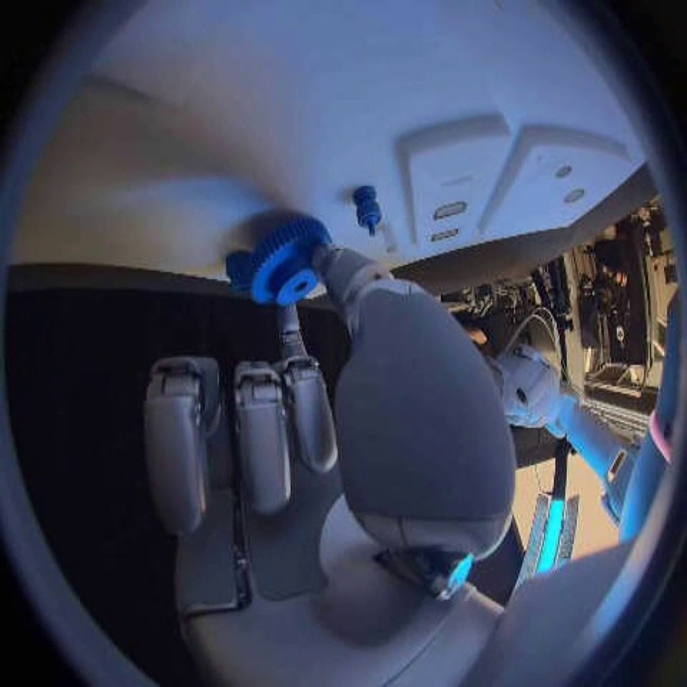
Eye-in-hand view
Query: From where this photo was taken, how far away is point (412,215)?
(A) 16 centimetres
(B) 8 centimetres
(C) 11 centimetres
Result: (C) 11 centimetres
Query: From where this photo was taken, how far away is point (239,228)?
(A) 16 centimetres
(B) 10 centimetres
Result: (B) 10 centimetres
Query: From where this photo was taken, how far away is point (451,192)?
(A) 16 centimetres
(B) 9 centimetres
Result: (B) 9 centimetres
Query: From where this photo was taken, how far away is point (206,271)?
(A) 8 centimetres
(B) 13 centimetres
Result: (B) 13 centimetres
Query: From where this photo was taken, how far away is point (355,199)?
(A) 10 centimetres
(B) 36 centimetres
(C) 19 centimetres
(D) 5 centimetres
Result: (A) 10 centimetres
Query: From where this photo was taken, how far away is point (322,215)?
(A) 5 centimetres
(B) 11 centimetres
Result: (B) 11 centimetres
